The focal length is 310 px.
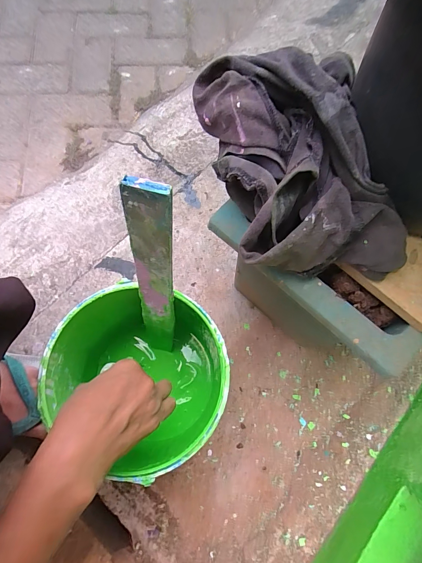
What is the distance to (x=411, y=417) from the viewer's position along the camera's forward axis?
46.0 centimetres

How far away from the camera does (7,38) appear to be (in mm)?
852

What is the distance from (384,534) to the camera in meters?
0.360

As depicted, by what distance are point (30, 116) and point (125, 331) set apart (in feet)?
2.237

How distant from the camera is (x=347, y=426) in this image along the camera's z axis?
46.9cm

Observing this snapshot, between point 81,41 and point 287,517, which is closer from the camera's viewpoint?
point 287,517

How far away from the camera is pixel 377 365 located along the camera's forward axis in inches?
11.05

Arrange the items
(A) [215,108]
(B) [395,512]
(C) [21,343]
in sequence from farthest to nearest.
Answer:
(C) [21,343] → (B) [395,512] → (A) [215,108]

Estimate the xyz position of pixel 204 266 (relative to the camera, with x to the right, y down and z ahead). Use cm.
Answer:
(-1.3, -2.6, 54.3)

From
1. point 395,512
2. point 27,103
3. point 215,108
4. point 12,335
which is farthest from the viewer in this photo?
point 27,103

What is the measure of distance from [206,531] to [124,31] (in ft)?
3.905

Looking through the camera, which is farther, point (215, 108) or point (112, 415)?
point (215, 108)

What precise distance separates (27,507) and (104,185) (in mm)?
575

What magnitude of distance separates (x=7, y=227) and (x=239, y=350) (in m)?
0.536

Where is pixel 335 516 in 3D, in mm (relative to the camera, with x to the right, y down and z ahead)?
(172, 325, 424)

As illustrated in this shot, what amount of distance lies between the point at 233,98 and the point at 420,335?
268mm

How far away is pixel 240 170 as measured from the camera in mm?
260

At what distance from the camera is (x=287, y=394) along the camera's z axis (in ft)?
1.578

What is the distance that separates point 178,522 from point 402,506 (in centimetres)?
28.5

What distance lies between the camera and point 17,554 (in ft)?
0.584

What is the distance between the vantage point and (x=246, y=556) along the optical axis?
40.6cm

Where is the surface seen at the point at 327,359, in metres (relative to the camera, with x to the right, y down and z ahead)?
(0.190, 0.128, 0.504)

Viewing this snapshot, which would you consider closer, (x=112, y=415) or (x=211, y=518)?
(x=112, y=415)
